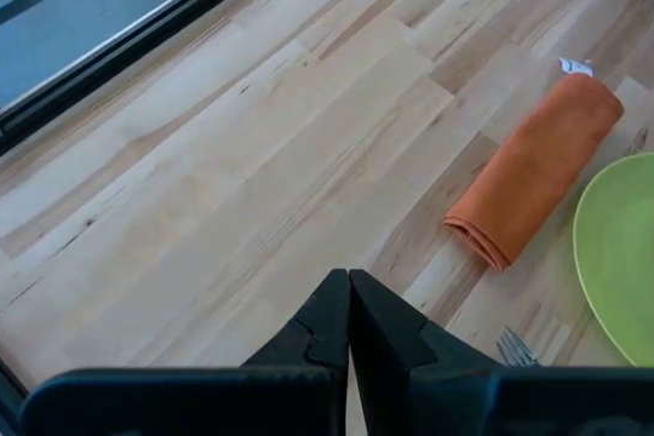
Edge to edge, how wide is the napkin?
The breadth of the napkin is about 77 mm.
From this vantage point, how far off is the plate?
In this image, the depth of the plate is roughly 403 mm.
What distance separates the napkin from the camera?
The distance between the lens and the napkin is 356 mm.
Where along the depth axis is the fork, counting from the camera?
The distance between the lens and the fork is 339 mm.
